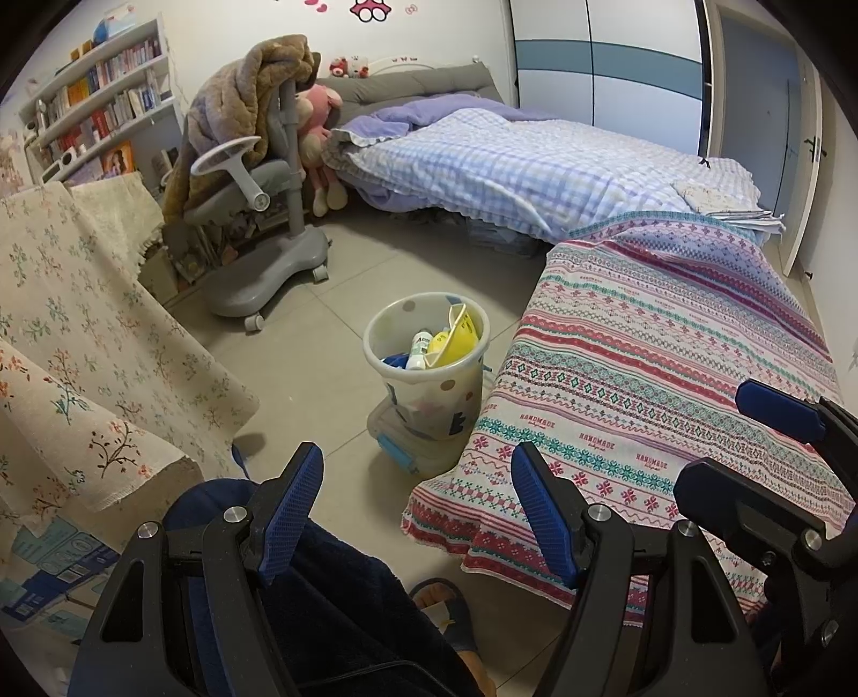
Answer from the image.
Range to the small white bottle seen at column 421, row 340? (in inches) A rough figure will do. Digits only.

20

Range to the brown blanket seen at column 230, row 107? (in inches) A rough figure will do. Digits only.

24

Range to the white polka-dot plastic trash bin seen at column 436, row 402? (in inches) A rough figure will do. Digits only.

18

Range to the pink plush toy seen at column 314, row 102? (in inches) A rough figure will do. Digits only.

42

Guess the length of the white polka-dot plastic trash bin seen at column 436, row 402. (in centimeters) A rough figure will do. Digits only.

23

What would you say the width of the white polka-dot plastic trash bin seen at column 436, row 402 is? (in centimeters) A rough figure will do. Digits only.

15

